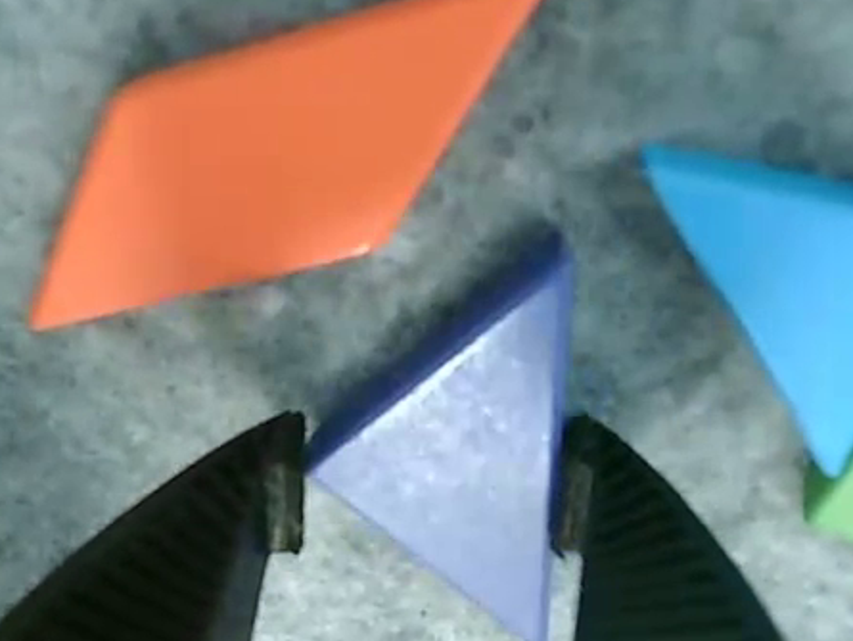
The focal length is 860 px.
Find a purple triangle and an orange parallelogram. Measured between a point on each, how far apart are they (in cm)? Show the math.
Purple triangle: pixel (443, 450), depth ≈ 11.1 cm
Orange parallelogram: pixel (269, 158), depth ≈ 9.4 cm
Gap in the image plane ≈ 4.1 cm
Depth gap = 11.1 − 9.4 = 1.7 cm
Total distance = √(gap in the image plane² + depth gap²) = √(4.1² + 1.7²) = 4.4 cm
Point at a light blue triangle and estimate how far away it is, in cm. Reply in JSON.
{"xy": [834, 273], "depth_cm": 9.2}
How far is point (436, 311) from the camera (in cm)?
11.2
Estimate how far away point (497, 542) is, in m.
0.12
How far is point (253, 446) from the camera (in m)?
0.11
